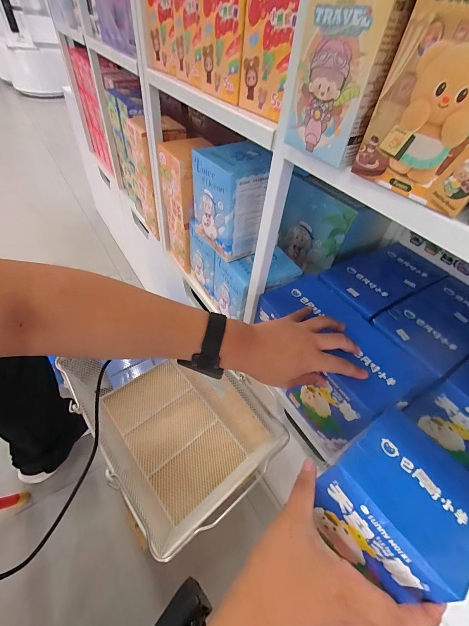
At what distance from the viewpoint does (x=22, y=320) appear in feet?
0.877

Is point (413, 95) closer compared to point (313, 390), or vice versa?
point (413, 95)

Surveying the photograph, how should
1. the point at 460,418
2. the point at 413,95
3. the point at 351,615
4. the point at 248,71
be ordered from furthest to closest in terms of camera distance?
the point at 460,418 > the point at 248,71 > the point at 351,615 > the point at 413,95

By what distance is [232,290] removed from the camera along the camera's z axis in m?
0.531

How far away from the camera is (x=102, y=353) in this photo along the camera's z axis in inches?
12.74

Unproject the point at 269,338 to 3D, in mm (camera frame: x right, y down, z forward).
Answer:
(45, 33, 357)

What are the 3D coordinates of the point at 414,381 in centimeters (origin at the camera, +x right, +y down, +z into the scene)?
(27.3, 10.3, 41.7)

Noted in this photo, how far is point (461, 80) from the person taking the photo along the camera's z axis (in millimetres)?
168

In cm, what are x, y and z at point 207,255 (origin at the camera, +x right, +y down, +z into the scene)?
(-5.8, -12.3, 58.7)

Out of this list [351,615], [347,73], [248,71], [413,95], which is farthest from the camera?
[248,71]

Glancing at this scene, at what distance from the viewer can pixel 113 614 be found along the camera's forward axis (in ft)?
1.910

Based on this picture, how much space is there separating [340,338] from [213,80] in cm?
40.3

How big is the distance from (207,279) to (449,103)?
502 mm

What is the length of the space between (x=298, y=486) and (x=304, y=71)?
15.96 inches

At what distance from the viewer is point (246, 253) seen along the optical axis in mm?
526

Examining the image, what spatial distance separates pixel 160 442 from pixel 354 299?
0.470 meters

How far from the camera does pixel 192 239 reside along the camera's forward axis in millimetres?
626

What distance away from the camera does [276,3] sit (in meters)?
0.281

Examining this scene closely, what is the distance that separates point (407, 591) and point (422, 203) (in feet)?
1.127

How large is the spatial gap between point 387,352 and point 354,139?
1.091 ft

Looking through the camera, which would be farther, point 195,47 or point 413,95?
point 195,47

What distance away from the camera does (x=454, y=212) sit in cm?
19.9

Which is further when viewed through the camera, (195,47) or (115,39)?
(115,39)
